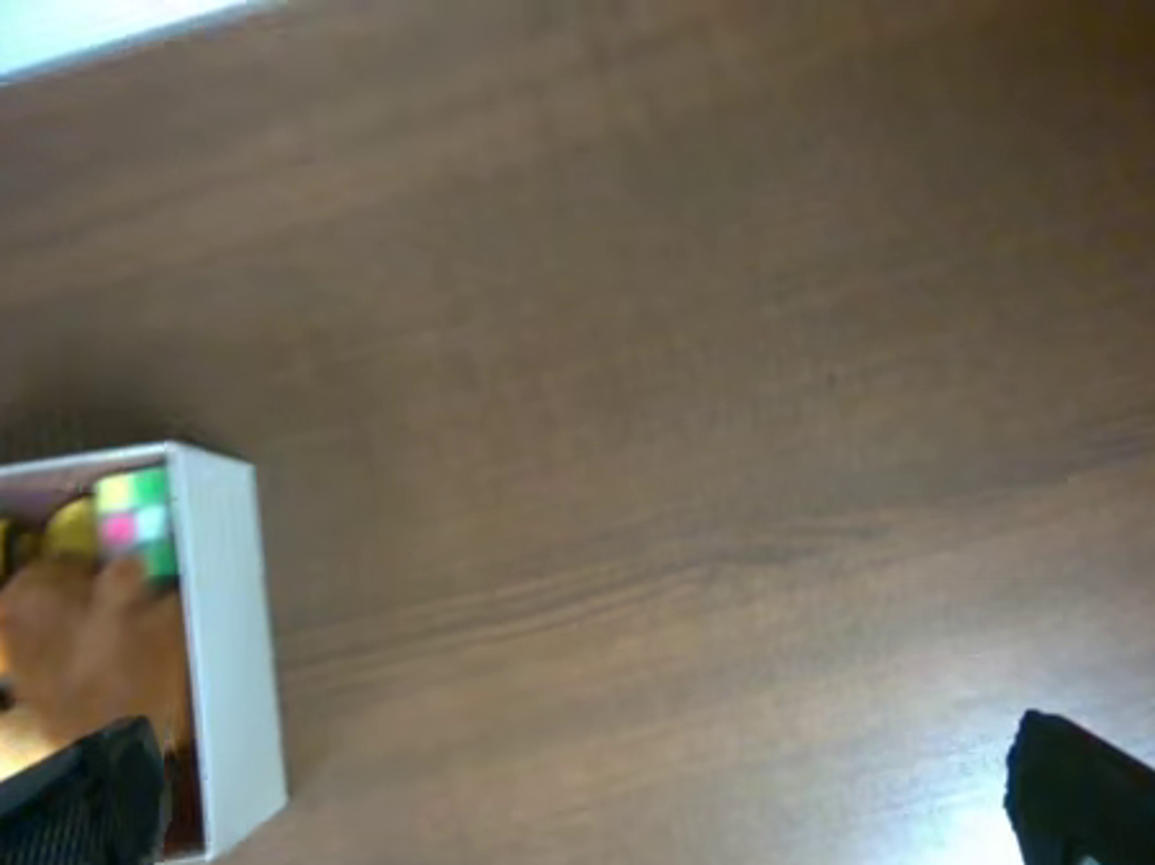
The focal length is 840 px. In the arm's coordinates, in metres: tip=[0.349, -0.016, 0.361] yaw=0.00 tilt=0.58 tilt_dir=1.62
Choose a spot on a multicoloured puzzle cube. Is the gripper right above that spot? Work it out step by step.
Multicoloured puzzle cube: pixel (132, 496)
Where the gripper would land: (594, 623)
Offset right in the image ≈ -0.236 m
Offset up in the image ≈ 0.064 m
Image right, in the arm's axes = (cos(yaw), sin(yaw)) = (cos(0.00), sin(0.00)) = (1.000, 0.000)
Image up, in the arm's axes = (-sin(yaw), cos(yaw)) = (0.000, 1.000)
Move = offset right × image right + offset up × image up = -0.236 × (1.000, 0.000) + 0.064 × (0.000, 1.000) = (-0.236, 0.064) m
Target = tip + move = (0.349, -0.016) + (-0.236, 0.064) = (0.113, 0.048) m
Length of the move = √((-0.236)² + 0.064²) = 0.245 m
Lined up (within 0.02 m)? 0.245 ≥ 0.02, so no
